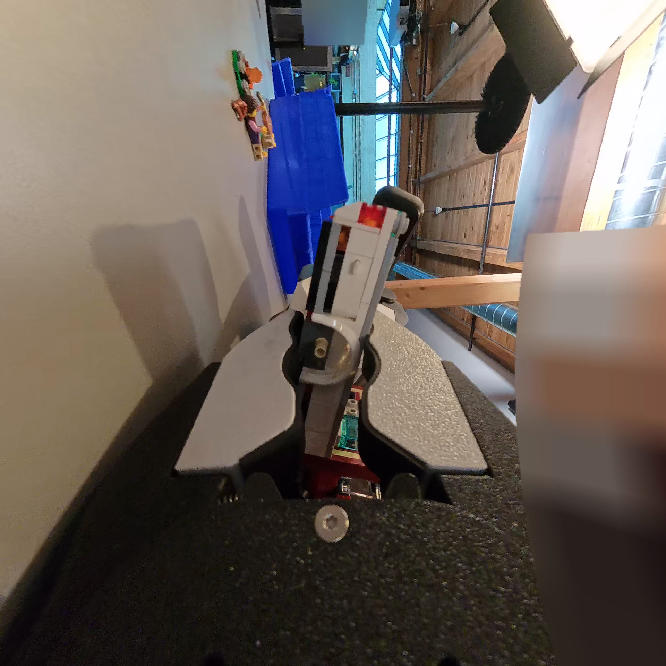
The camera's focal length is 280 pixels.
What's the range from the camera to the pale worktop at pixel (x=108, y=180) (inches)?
2.9 in
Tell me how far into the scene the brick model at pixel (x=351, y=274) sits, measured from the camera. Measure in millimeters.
95 mm
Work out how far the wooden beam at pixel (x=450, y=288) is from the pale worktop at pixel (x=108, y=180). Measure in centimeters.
206.2 cm
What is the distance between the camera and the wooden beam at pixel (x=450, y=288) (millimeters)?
1924 mm
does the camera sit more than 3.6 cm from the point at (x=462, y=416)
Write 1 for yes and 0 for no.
1
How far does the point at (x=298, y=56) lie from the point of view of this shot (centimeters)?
149.4 cm
